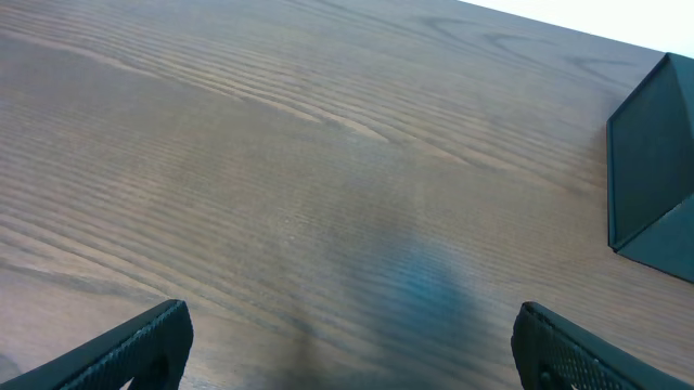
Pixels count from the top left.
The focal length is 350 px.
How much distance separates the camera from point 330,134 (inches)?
approx. 12 inches
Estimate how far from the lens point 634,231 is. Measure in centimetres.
approx. 25 centimetres
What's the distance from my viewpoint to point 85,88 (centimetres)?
approx. 30 centimetres
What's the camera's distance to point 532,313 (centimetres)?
approx. 9 centimetres
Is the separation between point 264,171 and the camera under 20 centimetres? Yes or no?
no
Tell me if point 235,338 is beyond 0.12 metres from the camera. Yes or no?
yes
